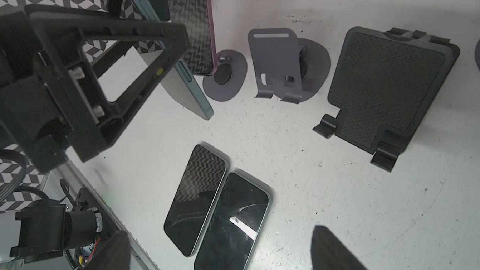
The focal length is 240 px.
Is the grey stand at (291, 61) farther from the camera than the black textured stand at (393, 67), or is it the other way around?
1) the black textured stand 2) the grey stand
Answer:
2
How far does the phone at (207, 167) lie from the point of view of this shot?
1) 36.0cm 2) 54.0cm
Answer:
1
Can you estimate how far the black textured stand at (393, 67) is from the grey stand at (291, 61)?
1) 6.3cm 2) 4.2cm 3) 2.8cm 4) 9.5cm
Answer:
4
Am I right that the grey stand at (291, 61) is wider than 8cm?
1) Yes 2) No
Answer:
1
